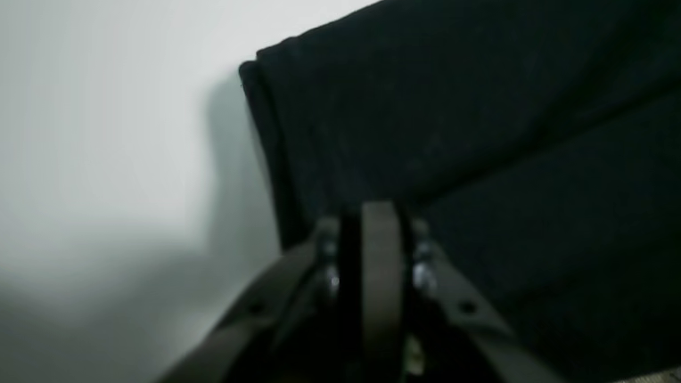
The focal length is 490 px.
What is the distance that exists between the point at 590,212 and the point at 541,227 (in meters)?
0.022

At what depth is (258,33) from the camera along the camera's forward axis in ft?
0.781

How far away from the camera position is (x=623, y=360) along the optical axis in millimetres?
211

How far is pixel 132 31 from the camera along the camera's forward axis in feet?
0.806

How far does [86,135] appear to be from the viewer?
0.818 ft

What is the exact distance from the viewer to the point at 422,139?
0.737 ft

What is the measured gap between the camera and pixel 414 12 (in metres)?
0.225

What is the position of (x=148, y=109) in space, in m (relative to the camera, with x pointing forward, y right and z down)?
(0.245, -0.093, -0.039)

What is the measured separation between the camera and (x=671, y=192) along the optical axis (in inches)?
8.07

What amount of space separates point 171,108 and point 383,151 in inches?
4.14

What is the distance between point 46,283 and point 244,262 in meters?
0.106

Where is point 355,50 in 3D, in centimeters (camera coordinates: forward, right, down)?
(23.1, 0.7, -6.4)

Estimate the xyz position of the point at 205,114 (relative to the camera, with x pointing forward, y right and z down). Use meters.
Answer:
(0.242, -0.065, -0.036)

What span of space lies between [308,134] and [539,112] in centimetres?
10.5

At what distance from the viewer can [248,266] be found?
9.44 inches

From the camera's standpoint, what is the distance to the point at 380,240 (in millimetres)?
102

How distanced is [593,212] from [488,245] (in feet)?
0.159

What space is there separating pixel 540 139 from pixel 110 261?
0.217 metres
